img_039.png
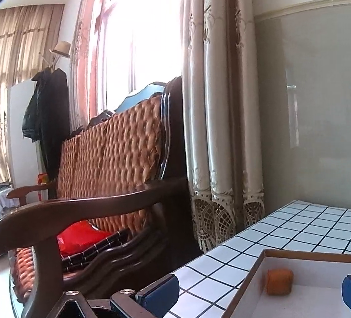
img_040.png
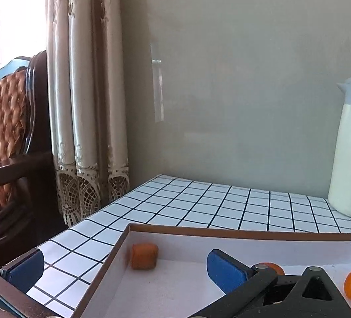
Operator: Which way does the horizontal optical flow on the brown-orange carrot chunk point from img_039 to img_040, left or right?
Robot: Left.
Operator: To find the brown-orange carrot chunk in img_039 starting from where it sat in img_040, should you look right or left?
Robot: Right.
